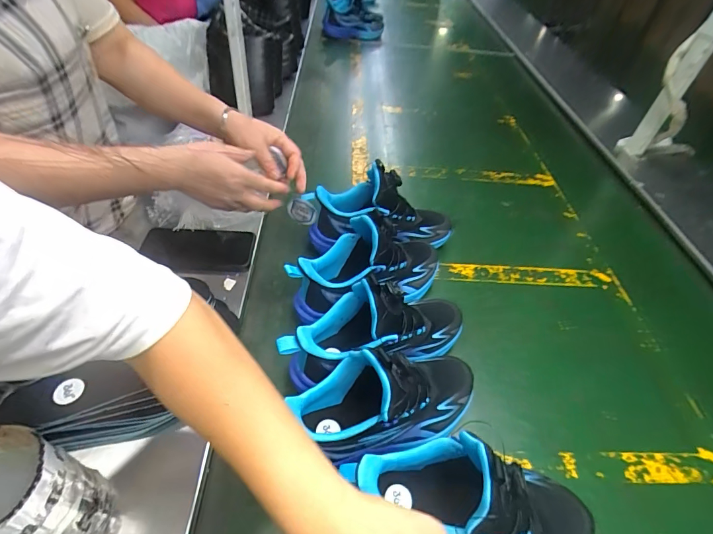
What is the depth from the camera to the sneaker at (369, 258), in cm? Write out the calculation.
Opposite edges: (290, 277), (432, 247)
Physical size across the view ~ 20.5 cm
Size in the image = sqrt((432 - 290)**2 + (277 - 247)**2) = 145 px
Focal length ~ 380 px
Distance = focal length * physical size / size in the image = 380 * 20.5 / 145 = 53.7 cm
